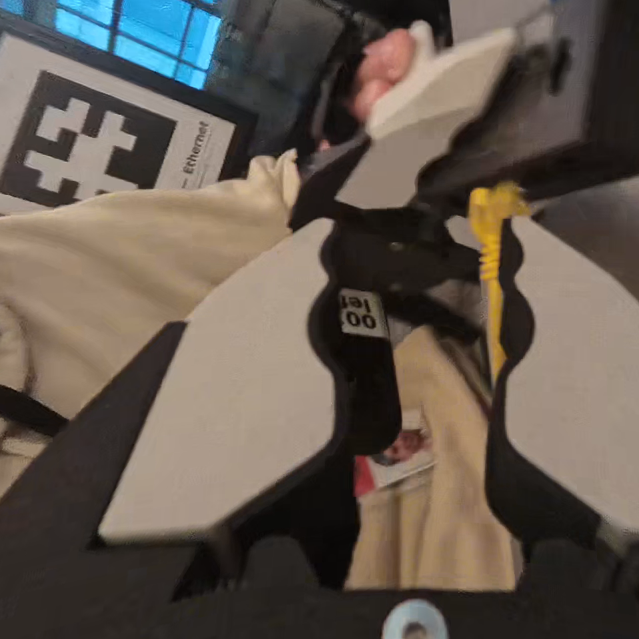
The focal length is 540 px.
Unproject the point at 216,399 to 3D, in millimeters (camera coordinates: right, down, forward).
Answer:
(-14, 11, 84)

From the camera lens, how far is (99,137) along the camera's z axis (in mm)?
688

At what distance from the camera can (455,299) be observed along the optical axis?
1.586 feet

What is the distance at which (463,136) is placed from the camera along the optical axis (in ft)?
0.556

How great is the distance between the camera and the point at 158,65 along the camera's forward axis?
4.713 metres

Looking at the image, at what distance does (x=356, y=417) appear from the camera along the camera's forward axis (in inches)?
8.80

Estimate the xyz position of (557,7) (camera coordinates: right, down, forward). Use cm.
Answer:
(6.7, -8.9, 13.3)

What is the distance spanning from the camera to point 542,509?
0.066 m

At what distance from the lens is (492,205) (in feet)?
0.500

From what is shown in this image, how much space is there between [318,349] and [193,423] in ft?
0.070

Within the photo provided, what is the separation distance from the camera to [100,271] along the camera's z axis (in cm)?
46.3

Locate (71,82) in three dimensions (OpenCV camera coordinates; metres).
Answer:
(-0.283, -0.286, 0.677)

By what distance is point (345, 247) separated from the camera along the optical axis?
238 mm
